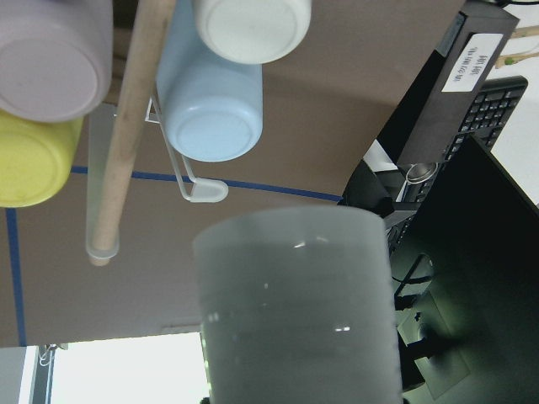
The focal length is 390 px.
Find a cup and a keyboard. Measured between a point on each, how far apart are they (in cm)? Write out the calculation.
Cup: pixel (296, 294), depth ≈ 10.5 cm
Keyboard: pixel (489, 113), depth ≈ 64.4 cm
Gap across the image ≈ 39.5 cm
Depth gap = 64.4 - 10.5 = 53.9 cm
Total distance = sqrt(gap across the image^2 + depth gap^2) = sqrt(39.5^2 + 53.9^2) = 66.8 cm
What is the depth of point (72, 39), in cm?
17.1
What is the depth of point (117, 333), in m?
0.684
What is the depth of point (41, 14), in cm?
16.0
